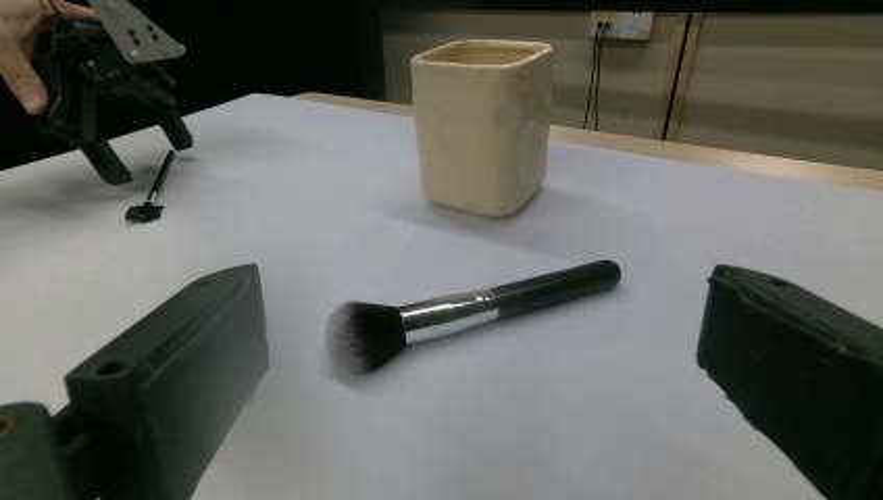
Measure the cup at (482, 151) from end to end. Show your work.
Physical span ≈ 13.5 cm
Edge pixels: (482, 40), (482, 215)
Span in pixels = 215 - 40 = 175 px
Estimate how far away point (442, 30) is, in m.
1.591
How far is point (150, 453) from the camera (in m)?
0.058
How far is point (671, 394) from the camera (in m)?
0.200
